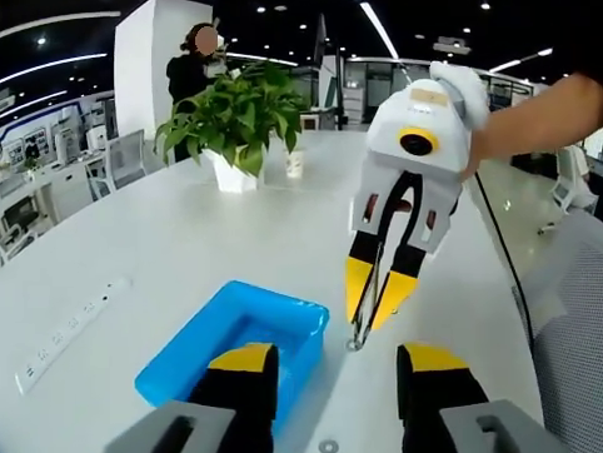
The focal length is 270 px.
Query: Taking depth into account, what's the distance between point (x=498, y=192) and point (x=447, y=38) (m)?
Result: 3.48 m
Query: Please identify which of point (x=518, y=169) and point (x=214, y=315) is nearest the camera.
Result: point (x=214, y=315)
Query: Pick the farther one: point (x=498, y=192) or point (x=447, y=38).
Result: point (x=447, y=38)
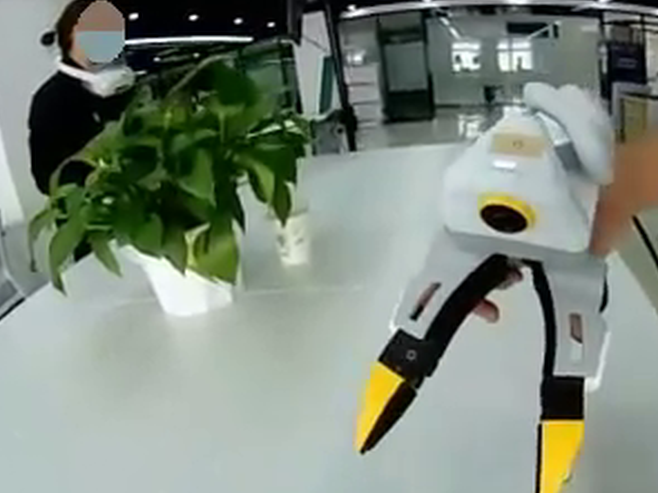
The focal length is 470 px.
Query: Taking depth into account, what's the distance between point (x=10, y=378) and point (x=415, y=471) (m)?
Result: 0.63 m
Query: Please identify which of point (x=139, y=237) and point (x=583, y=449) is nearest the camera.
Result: point (x=583, y=449)
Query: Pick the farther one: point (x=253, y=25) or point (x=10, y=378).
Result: point (x=253, y=25)
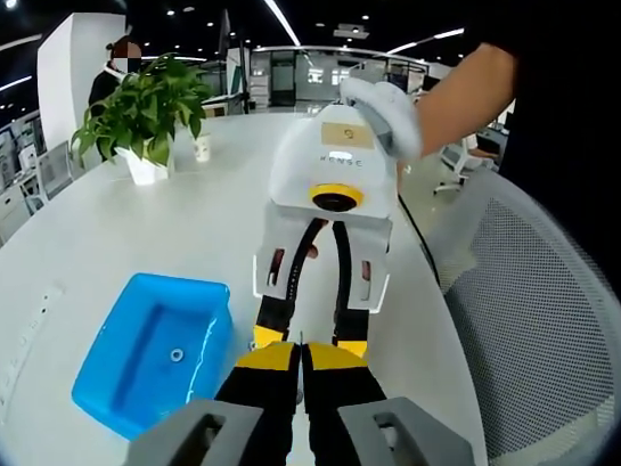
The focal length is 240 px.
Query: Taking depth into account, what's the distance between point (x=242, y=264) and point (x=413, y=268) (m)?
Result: 0.24 m
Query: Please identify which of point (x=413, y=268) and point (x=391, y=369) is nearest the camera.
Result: point (x=391, y=369)
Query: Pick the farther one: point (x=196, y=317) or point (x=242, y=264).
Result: point (x=242, y=264)
